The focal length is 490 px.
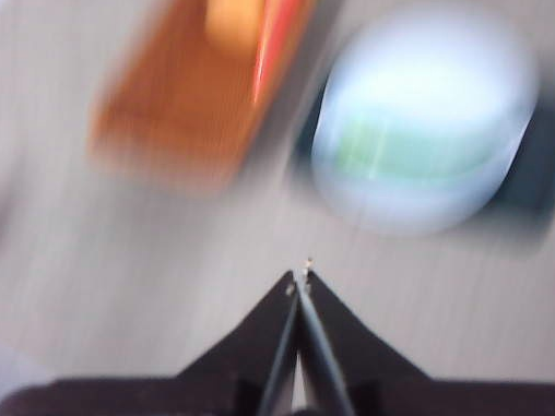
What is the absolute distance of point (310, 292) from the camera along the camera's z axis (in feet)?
0.38

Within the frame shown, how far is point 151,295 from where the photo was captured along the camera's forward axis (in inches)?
20.01

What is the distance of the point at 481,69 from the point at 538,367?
12.08 inches

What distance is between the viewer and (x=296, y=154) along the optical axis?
0.54 m

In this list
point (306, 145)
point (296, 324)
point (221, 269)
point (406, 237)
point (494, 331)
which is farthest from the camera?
point (306, 145)

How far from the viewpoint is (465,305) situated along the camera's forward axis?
420 millimetres

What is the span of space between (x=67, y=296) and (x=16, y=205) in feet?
0.52

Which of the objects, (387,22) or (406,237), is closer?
(406,237)

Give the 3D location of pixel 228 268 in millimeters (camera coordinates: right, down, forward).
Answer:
(-49, 60, 498)

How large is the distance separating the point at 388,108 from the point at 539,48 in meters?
0.18

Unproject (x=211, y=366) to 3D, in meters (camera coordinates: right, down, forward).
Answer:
(-0.011, 0.026, 0.084)

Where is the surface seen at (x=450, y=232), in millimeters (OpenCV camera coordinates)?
(160, 22, 452)

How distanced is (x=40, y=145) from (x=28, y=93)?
0.10 metres

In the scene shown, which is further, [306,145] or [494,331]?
[306,145]

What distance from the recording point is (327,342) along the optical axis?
9.2cm

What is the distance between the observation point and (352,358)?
0.281 ft

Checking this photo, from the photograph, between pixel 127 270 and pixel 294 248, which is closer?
pixel 294 248

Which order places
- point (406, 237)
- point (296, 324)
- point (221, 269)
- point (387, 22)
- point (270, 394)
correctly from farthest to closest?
point (387, 22) → point (221, 269) → point (406, 237) → point (296, 324) → point (270, 394)

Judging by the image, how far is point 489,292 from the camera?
0.42 m

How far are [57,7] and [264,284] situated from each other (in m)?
0.59

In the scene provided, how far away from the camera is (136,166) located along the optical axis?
592 millimetres

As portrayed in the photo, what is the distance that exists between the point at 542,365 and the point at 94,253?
1.462 feet

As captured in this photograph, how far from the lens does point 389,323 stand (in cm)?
43.0
